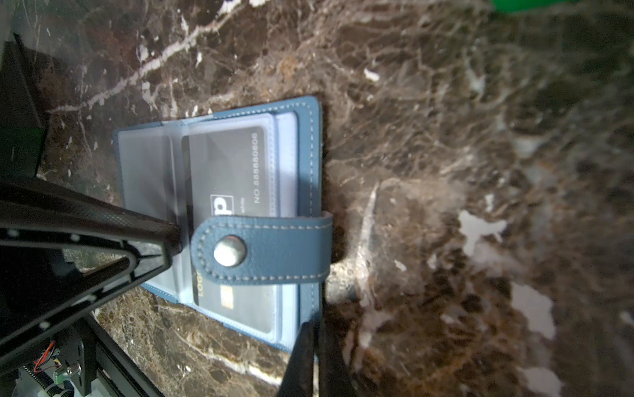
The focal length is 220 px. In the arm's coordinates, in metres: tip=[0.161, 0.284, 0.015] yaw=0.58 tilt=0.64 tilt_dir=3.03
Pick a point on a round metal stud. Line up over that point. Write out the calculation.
Round metal stud: at (229, 251)
Where the gripper would land: (317, 327)
Offset right in the picture ≈ -0.010 m
Offset up in the picture ≈ 0.040 m
Picture right, in the arm's axes = (cos(yaw), sin(yaw)) = (cos(0.58), sin(0.58)) = (0.836, 0.548)
Picture up, in the arm's axes = (-sin(yaw), cos(yaw)) = (-0.548, 0.836)
Move = offset right × picture right + offset up × picture up = -0.010 × (0.836, 0.548) + 0.040 × (-0.548, 0.836) = (-0.030, 0.028) m
New position = tip + move = (0.161, 0.284) + (-0.030, 0.028) = (0.131, 0.312) m
Distance to move = √((-0.030)² + 0.028²) = 0.041 m
Lined up to begin with (within 0.02 m)? 0.041 ≥ 0.02, so no
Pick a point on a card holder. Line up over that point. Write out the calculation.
Card holder: at (287, 244)
Where the gripper would land: (317, 327)
Offset right in the picture ≈ 0.004 m
Offset up in the picture ≈ 0.041 m
Picture right, in the arm's axes = (cos(yaw), sin(yaw)) = (cos(0.58), sin(0.58)) = (0.836, 0.548)
Picture up, in the arm's axes = (-sin(yaw), cos(yaw)) = (-0.548, 0.836)
Move = offset right × picture right + offset up × picture up = 0.004 × (0.836, 0.548) + 0.041 × (-0.548, 0.836) = (-0.019, 0.036) m
New position = tip + move = (0.161, 0.284) + (-0.019, 0.036) = (0.142, 0.320) m
Distance to move = √((-0.019)² + 0.036²) = 0.041 m
Lined up to begin with (within 0.02 m)? 0.041 ≥ 0.02, so no
